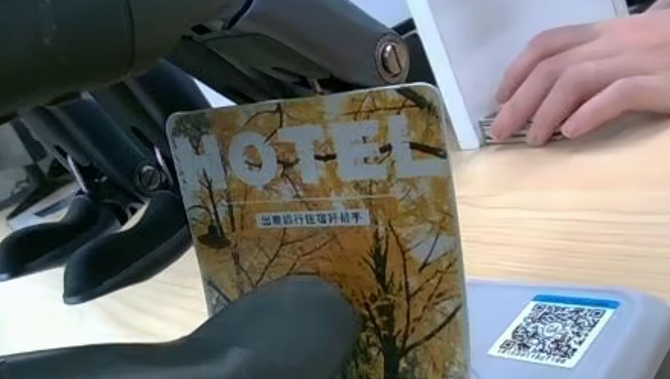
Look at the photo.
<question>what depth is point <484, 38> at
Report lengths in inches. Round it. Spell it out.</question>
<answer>sixteen inches</answer>
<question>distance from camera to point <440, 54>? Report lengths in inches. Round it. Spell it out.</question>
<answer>fifteen inches</answer>
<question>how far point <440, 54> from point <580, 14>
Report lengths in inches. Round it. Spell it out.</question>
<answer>five inches</answer>
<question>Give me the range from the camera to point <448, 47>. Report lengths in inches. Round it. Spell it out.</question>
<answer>fifteen inches</answer>
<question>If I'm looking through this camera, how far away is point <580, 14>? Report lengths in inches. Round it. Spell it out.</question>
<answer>eighteen inches</answer>
